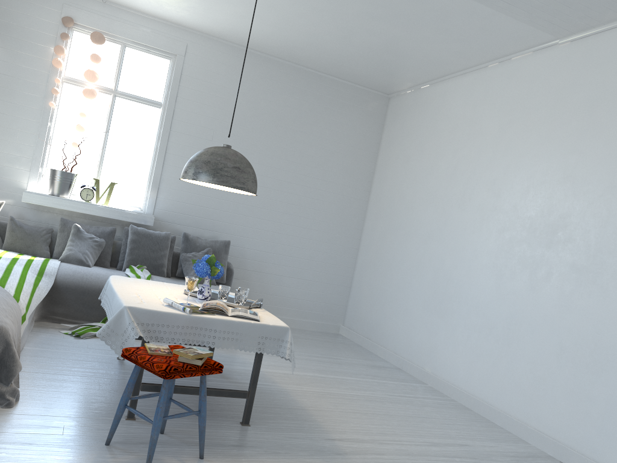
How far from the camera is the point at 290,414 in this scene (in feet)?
13.4

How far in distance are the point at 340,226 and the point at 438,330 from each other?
99.2 inches

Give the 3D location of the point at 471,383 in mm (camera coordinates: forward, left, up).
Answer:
(5380, -1641, -1434)

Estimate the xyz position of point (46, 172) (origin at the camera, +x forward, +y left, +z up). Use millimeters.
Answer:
(6520, 3195, 835)

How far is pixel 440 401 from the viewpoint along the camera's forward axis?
5338 mm

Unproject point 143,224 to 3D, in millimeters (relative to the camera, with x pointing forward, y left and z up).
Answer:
(6923, 2143, 215)

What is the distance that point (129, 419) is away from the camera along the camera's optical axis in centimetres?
337

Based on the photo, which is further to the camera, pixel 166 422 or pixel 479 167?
pixel 479 167

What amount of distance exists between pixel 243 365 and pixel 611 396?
3138mm

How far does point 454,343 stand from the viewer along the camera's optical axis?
572 cm

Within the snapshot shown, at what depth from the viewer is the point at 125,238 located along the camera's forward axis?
6456 millimetres

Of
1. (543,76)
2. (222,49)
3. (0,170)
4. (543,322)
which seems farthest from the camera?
(222,49)

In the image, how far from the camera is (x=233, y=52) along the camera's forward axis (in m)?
7.17

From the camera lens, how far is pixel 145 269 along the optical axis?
6.20 m

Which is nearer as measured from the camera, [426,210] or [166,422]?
[166,422]

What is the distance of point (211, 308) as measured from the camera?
3.67 metres

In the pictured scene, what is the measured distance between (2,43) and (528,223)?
6.10 meters

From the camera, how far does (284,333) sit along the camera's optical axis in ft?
12.1

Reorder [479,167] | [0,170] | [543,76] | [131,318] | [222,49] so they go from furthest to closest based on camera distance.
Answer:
[222,49] > [0,170] > [479,167] > [543,76] > [131,318]

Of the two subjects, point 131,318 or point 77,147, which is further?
point 77,147

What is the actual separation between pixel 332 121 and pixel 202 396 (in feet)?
18.1

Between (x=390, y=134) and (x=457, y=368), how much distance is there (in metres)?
3.68

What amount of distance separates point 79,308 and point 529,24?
514 centimetres
